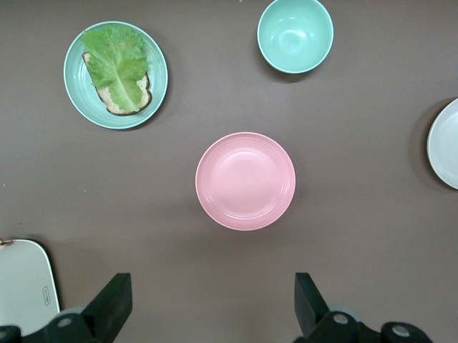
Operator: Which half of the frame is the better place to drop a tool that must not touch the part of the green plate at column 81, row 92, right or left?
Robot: right
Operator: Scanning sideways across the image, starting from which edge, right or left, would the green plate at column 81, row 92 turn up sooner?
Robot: left
